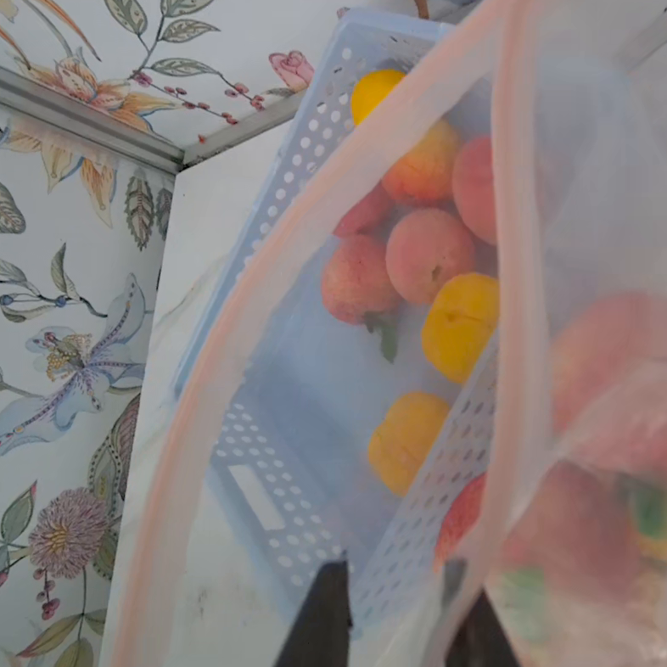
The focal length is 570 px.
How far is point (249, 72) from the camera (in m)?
0.612
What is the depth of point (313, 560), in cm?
37.8
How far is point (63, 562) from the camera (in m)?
0.656
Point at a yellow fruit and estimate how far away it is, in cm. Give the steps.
Position in the image: (400, 445)
Opposite edges: (381, 479), (428, 394)
Apparent size = √((428 − 381)² + (479 − 394)²) = 97 px
True size ≈ 5.5 cm
Distance from the camera = focal length × true size ÷ apparent size = 570 × 5.5 ÷ 97 = 32.3 cm
